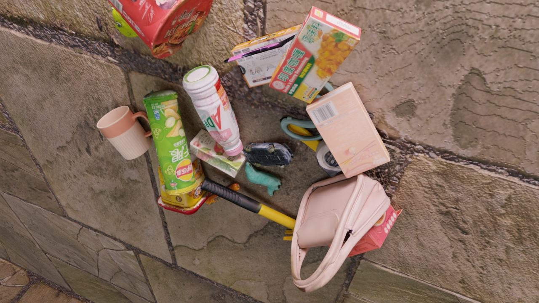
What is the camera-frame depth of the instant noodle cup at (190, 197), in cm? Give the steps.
Edges: (193, 161), (192, 214)
Physical size parallel to the image plane: about 13.2 cm
Size in pixels = sqrt((193 - 192)^2 + (214 - 161)^2) = 53 px
Focal length: about 390 px
Depth = focal length * physical size / size in pixels = 390 * 13.2 / 53 = 97.1 cm
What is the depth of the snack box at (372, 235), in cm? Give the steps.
Edges: (392, 206), (347, 256)
Physical size parallel to the image plane: about 13.7 cm
Size in pixels = sqrt((392 - 347)^2 + (256 - 206)^2) = 67 px
Depth = focal length * physical size / size in pixels = 390 * 13.7 / 67 = 79.7 cm
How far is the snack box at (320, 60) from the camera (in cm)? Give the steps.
Edges: (339, 18), (293, 97)
Physical size parallel to the image plane: about 13.7 cm
Size in pixels = sqrt((339 - 293)^2 + (97 - 18)^2) = 91 px
Depth = focal length * physical size / size in pixels = 390 * 13.7 / 91 = 58.7 cm
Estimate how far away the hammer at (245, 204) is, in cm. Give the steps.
Edges: (201, 185), (293, 231)
Physical size parallel to the image plane: about 25.2 cm
Size in pixels = sqrt((293 - 201)^2 + (231 - 185)^2) = 103 px
Depth = focal length * physical size / size in pixels = 390 * 25.2 / 103 = 95.4 cm
